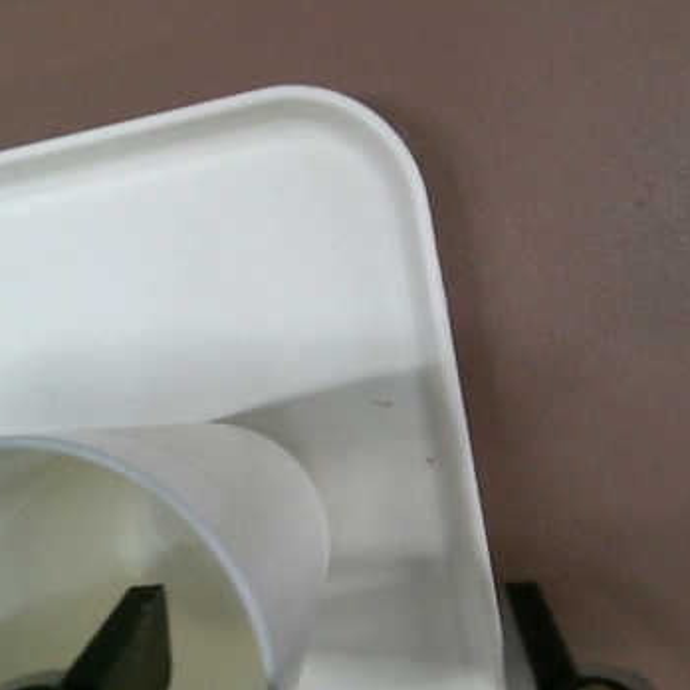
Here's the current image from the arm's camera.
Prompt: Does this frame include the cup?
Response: yep

